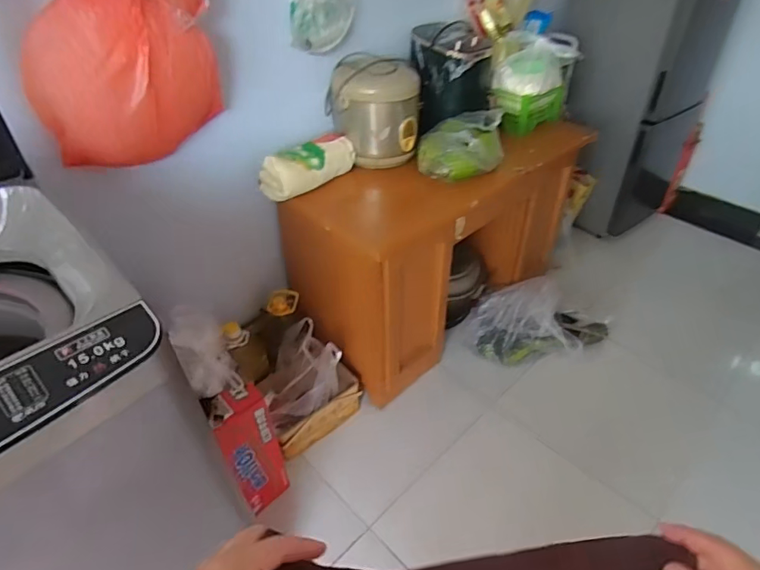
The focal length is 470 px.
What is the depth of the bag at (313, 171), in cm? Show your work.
Edge pixels: (259, 185), (353, 147)
Actual size ≈ 29.4 cm
Size in pixels = √((353 - 259)² + (185 - 147)²) = 101 px
Depth = focal length × actual size / size in pixels = 470 × 29.4 / 101 = 136.8 cm
